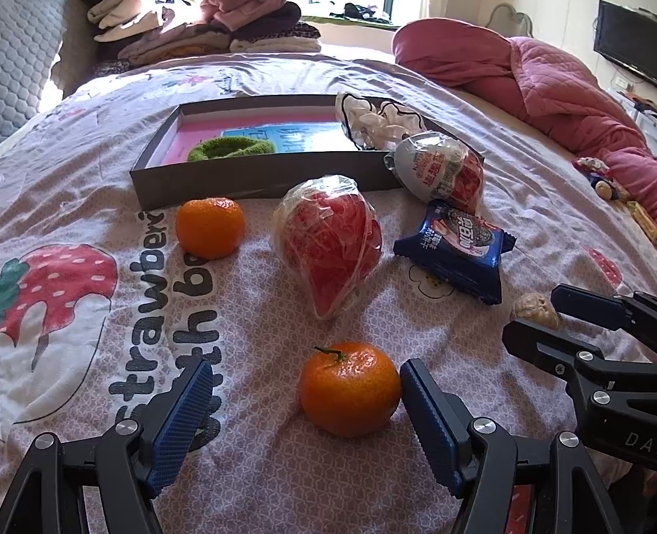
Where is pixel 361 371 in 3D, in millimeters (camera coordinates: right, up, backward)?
(12, -37, -105)

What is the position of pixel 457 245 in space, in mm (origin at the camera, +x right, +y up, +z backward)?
(73, 12, -167)

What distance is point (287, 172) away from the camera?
0.22 metres

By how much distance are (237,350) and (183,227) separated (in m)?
0.08

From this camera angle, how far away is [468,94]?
758 mm

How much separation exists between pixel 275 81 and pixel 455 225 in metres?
0.54

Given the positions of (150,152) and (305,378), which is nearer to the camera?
(305,378)

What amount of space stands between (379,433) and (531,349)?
0.08 m

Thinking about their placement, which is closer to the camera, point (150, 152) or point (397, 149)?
point (397, 149)

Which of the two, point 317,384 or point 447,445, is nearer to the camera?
point 447,445

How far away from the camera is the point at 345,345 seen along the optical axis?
119mm

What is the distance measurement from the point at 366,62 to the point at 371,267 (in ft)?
2.85

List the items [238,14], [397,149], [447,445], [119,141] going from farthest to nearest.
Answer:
[238,14] → [119,141] → [397,149] → [447,445]

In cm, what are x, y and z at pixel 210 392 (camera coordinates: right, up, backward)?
(-4.5, -4.8, -10.7)

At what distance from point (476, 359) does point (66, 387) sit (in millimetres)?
201

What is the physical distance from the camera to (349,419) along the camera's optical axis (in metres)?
0.10

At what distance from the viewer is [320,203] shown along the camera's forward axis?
0.14 meters

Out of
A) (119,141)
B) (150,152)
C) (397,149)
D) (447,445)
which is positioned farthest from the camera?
(119,141)

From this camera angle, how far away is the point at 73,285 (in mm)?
140

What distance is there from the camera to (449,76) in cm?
76.4

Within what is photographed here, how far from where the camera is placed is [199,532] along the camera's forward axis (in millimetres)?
76

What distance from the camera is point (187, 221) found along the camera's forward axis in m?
0.16

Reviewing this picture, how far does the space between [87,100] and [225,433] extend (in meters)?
0.79
